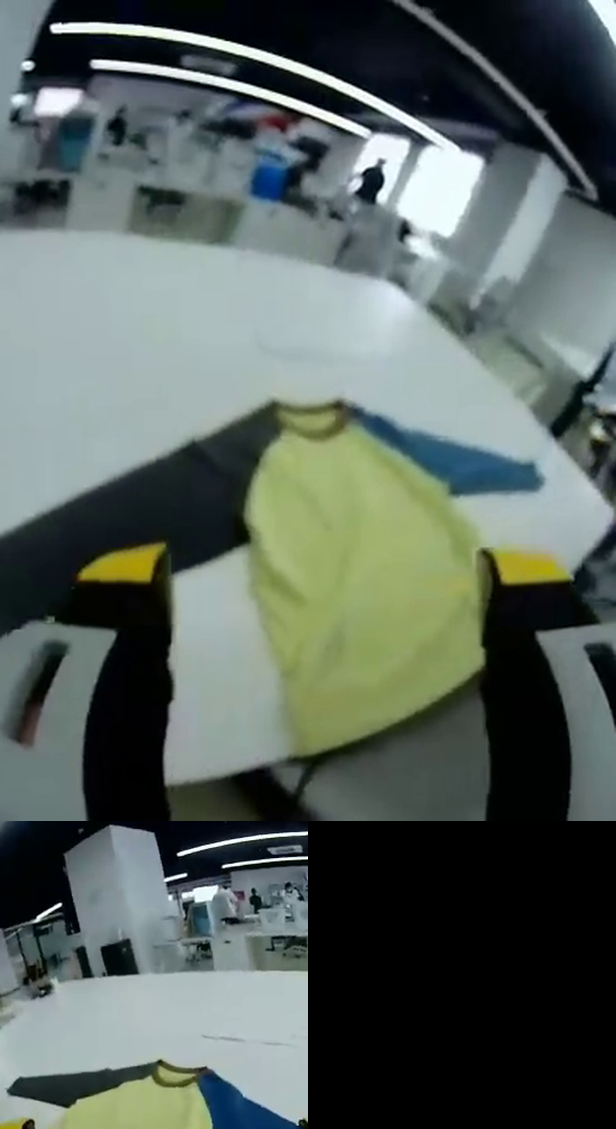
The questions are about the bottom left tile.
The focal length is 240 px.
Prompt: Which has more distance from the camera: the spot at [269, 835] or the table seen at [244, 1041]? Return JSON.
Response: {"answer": "spot at [269, 835]"}

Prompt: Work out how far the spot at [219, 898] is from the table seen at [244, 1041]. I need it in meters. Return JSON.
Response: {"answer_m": 4.20}

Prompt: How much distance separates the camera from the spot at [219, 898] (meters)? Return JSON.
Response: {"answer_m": 4.29}

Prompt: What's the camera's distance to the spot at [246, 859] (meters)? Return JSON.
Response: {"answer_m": 5.47}

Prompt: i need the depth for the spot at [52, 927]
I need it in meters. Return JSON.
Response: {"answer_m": 5.76}

